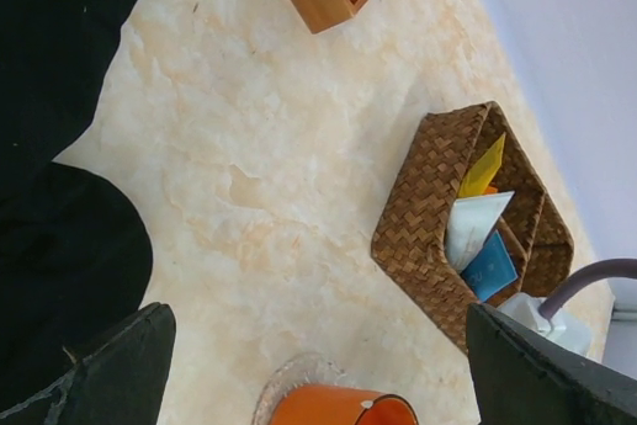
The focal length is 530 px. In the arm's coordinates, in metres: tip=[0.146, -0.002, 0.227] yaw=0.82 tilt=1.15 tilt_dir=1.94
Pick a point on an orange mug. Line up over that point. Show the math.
Orange mug: pixel (325, 414)
Spot straight below the gripper: (64, 308)
Offset right in the image: about 0.173 m
Offset up in the image: about -0.075 m
Image right, in the arm's axes = (cos(yaw), sin(yaw)) = (cos(0.82), sin(0.82)) = (0.682, 0.731)
Image up, in the arm's axes = (-sin(yaw), cos(yaw)) = (-0.731, 0.682)
Move = offset right * image right + offset up * image up = 0.173 * (0.682, 0.731) + (-0.075) * (-0.731, 0.682) = (0.173, 0.075) m
Target = tip + move = (0.146, -0.002) + (0.173, 0.075) = (0.319, 0.073) m
Length of the move = sqrt(0.173^2 + 0.075^2) = 0.189 m
Lined up before moving (within 0.02 m)? 0.189 >= 0.02, so no
